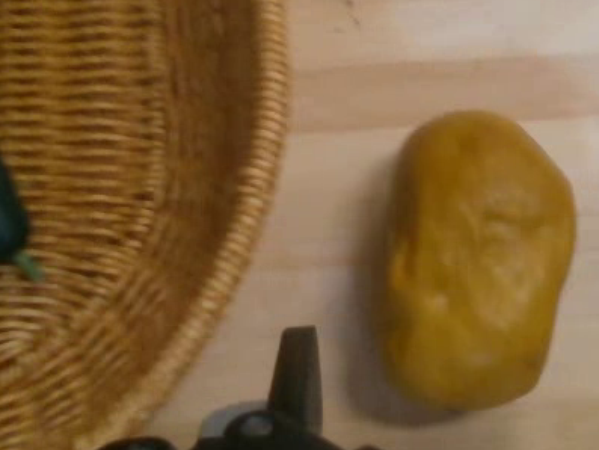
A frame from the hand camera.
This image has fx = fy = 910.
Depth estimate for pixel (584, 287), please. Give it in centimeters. 30.6 cm
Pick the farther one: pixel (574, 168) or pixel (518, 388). pixel (574, 168)
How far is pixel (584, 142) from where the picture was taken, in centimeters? 31.5 cm
